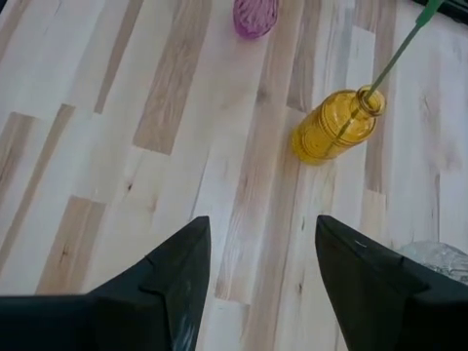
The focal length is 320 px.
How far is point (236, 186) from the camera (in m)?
0.386
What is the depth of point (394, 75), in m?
0.501
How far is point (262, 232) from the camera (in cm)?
38.0
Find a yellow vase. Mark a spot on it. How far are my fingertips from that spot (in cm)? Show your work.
Where the fingertips would meet: at (264, 231), depth ≈ 10.9 cm
Yellow vase: at (337, 126), depth ≈ 33.6 cm
Ahead = object depth − fingertip depth = 33.6 − 10.9 = 22.7 cm
Right of the fingertips ≈ 10.1 cm
Down from the fingertips ≈ -7.3 cm
Total distance = √(ahead² + right² + down²) = √(22.7² + 10.1² + (-7.3)²) = 25.9 cm
